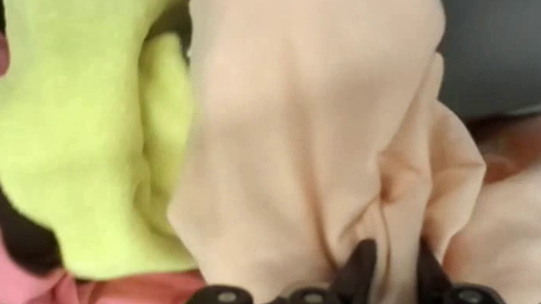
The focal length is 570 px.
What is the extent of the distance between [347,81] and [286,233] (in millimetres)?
44

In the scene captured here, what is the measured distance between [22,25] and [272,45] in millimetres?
109

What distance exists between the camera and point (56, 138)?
21.8 cm

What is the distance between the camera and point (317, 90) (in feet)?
0.51

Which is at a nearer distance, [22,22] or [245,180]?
[245,180]

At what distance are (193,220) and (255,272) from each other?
2.4 centimetres

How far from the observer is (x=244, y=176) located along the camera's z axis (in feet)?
0.51

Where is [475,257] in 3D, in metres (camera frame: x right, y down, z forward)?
(0.059, 0.030, 0.161)

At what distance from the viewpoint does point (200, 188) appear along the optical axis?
0.523ft

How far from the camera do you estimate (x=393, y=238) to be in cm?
14.7

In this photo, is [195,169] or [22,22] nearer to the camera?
[195,169]

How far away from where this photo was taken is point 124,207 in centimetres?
22.4

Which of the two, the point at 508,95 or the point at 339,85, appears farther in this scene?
the point at 508,95

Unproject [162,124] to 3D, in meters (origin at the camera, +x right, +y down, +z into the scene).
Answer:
(-0.043, -0.011, 0.226)

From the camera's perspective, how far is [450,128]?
170mm

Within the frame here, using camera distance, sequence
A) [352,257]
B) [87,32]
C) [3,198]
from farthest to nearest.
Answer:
[3,198], [87,32], [352,257]

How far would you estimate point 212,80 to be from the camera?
160mm

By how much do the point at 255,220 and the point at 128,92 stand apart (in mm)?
89

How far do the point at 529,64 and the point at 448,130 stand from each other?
2.78 inches

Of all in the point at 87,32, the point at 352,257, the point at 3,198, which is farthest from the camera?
the point at 3,198

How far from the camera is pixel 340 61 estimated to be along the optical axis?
0.16 m

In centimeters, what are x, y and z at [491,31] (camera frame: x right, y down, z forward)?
(8.0, -4.3, 20.7)

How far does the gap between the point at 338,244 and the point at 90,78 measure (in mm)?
117
